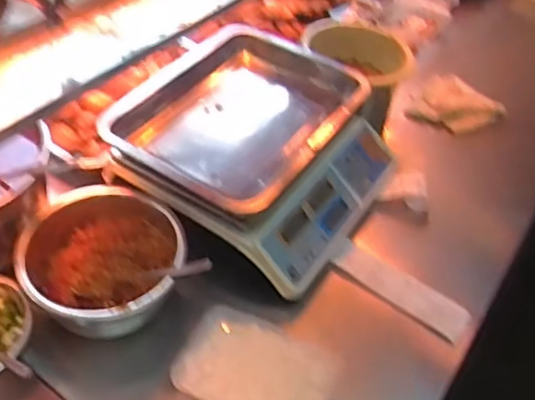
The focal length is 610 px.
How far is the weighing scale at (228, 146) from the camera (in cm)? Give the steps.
Edge pixels: (130, 91), (342, 247)
Real span ≈ 39.1 cm
Span in pixels = √((342 - 130)² + (247 - 91)²) = 263 px
Depth = focal length · real span / span in pixels = 610 · 39.1 / 263 = 90.7 cm
